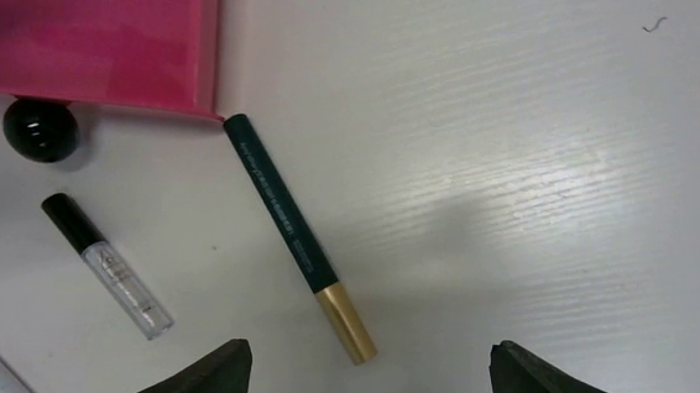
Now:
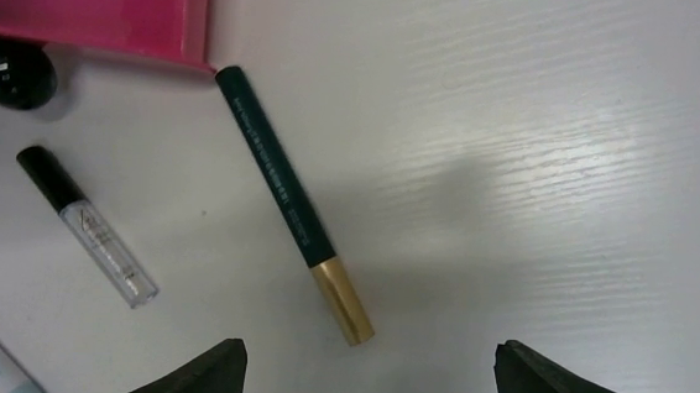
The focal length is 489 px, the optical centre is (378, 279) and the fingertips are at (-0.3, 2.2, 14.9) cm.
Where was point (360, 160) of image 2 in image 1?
[356, 192]
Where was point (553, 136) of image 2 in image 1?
[530, 163]
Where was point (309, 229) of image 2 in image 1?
[313, 257]
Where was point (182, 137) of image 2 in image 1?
[193, 180]
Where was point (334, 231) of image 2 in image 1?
[336, 258]
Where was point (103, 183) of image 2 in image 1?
[120, 225]
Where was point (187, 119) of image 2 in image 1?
[198, 163]
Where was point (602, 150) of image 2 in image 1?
[576, 173]
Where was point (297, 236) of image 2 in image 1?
[301, 264]
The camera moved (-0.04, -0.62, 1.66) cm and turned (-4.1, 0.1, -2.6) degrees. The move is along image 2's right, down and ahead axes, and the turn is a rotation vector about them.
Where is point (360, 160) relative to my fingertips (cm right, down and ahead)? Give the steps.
In image 1: (356, 192)
Lens distortion: small
Without the rotation = (356, 192) rotated by (4.1, -0.1, 2.6) degrees = (360, 154)
Disparity in y = 154 - 160 = -6 px, too small to triangulate
Estimated depth ~ 21.0 cm
Right of the camera = (x - centre x) * depth / focal length = (360 - 378) * 21.0 / 489 = -0.8 cm
Down from the camera = (y - centre y) * depth / focal length = (160 - 279) * 21.0 / 489 = -5.1 cm
From the fingertips = (right, down, depth) - fingertips = (-0.8, -5.1, 21.0) - (-0.3, 2.2, 14.9) = (-0.5, -7.3, 6.1) cm
Would the fingertips close on that exact spot? no
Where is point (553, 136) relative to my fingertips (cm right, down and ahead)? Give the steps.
In image 1: (530, 163)
Lens distortion: small
Without the rotation = (530, 163) rotated by (4.1, -0.1, 2.6) degrees = (538, 133)
Disparity in x = 538 - 553 = -15 px
Pixels from centre = 538 - 378 = 160 px
Depth = (focal length * move right - pixels from centre * move ahead) / disparity = (489 * (-0.04) - 160 * 1.66) / (-15) = (-19.56 - 265.6) / (-15) = -285.16 / (-15) = 19.0 cm
Right of the camera = (x - centre x) * depth / focal length = (553 - 378) * 19.0 / 489 = 6.8 cm
Down from the camera = (y - centre y) * depth / focal length = (136 - 279) * 19.0 / 489 = -5.6 cm
From the fingertips = (right, down, depth) - fingertips = (6.8, -5.6, 19.0) - (-0.3, 2.2, 14.9) = (7.1, -7.8, 4.1) cm
Would the fingertips close on that exact spot? no
